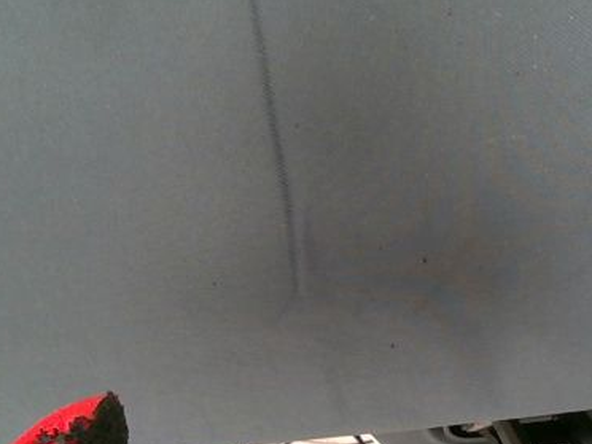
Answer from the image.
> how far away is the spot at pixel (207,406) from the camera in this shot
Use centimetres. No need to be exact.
24 cm
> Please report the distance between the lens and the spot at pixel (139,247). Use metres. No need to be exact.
0.22 m
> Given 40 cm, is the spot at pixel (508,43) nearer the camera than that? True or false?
true
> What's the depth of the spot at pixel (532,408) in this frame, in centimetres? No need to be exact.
24 cm
